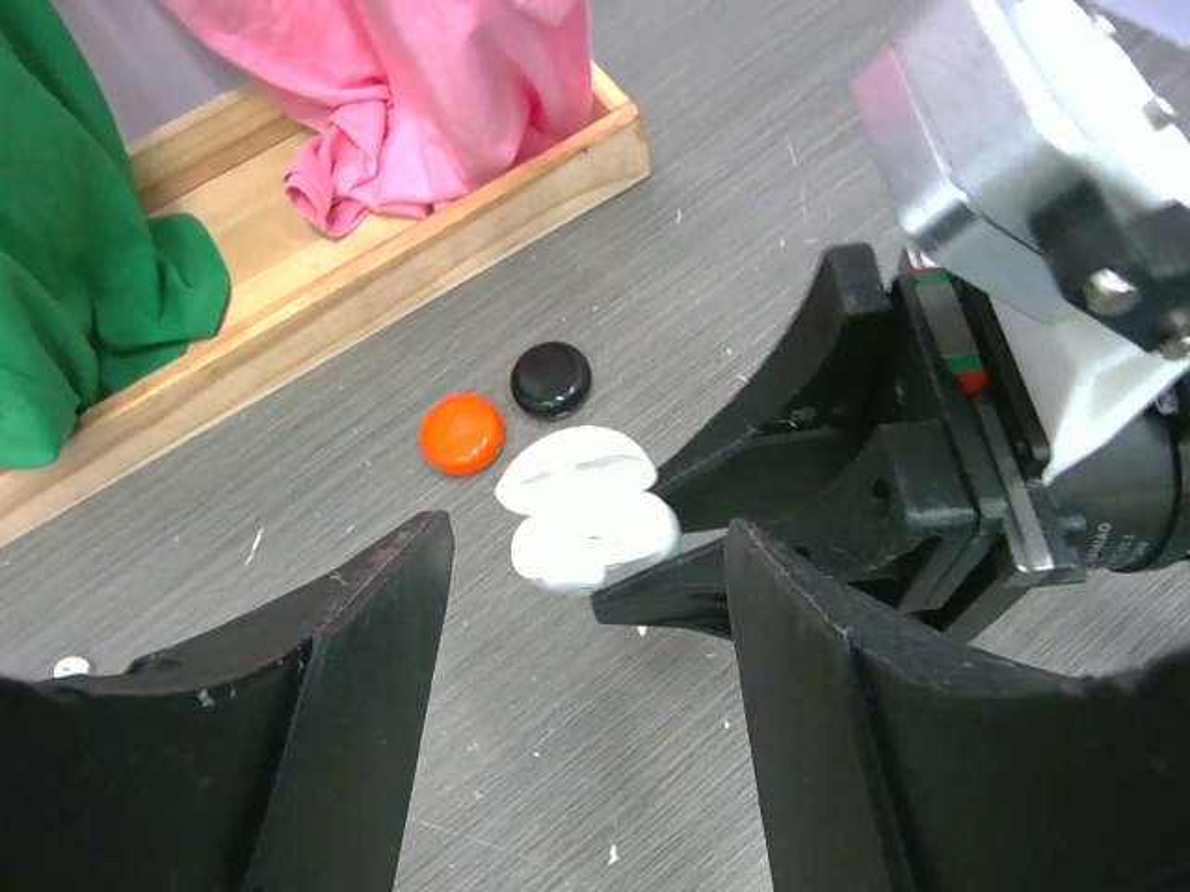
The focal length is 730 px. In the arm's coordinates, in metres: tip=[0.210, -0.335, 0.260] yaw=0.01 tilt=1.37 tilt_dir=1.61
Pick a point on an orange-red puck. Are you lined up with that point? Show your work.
Orange-red puck: at (465, 426)
Going straight down, the gripper lands at: (620, 618)
Gap right in the image ≈ -0.104 m
Gap up in the image ≈ 0.154 m
Image right, in the arm's axes = (cos(yaw), sin(yaw)) = (cos(0.01), sin(0.01)) = (1.000, 0.010)
Image up, in the arm's axes = (-sin(yaw), cos(yaw)) = (-0.010, 1.000)
Move = gap right × image right + gap up × image up = -0.104 × (1.000, 0.010) + 0.154 × (-0.010, 1.000) = (-0.106, 0.153) m
Goal = tip + move = (0.210, -0.335) + (-0.106, 0.153) = (0.104, -0.182) m
Length of the move = √((-0.106)² + 0.153²) = 0.186 m
Lined up (within 0.02 m)? 0.186 ≥ 0.02, so no
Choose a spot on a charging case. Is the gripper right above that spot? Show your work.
Charging case: at (592, 528)
Going straight down, the gripper lands at: (620, 618)
Gap right in the image ≈ -0.006 m
Gap up in the image ≈ 0.020 m
Image right, in the arm's axes = (cos(yaw), sin(yaw)) = (cos(0.01), sin(0.01)) = (1.000, 0.010)
Image up, in the arm's axes = (-sin(yaw), cos(yaw)) = (-0.010, 1.000)
Move = gap right × image right + gap up × image up = -0.006 × (1.000, 0.010) + 0.020 × (-0.010, 1.000) = (-0.006, 0.020) m
Goal = tip + move = (0.210, -0.335) + (-0.006, 0.020) = (0.204, -0.315) m
Length of the move = √((-0.006)² + 0.020²) = 0.021 m
Lined up (within 0.02 m)? 0.021 ≥ 0.02, so no
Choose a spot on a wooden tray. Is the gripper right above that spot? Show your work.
Wooden tray: at (311, 296)
Going straight down, the gripper lands at: (620, 618)
Gap right in the image ≈ -0.200 m
Gap up in the image ≈ 0.235 m
Image right, in the arm's axes = (cos(yaw), sin(yaw)) = (cos(0.01), sin(0.01)) = (1.000, 0.010)
Image up, in the arm's axes = (-sin(yaw), cos(yaw)) = (-0.010, 1.000)
Move = gap right × image right + gap up × image up = -0.200 × (1.000, 0.010) + 0.235 × (-0.010, 1.000) = (-0.202, 0.233) m
Goal = tip + move = (0.210, -0.335) + (-0.202, 0.233) = (0.008, -0.102) m
Length of the move = √((-0.202)² + 0.233²) = 0.308 m
Lined up (within 0.02 m)? 0.308 ≥ 0.02, so no
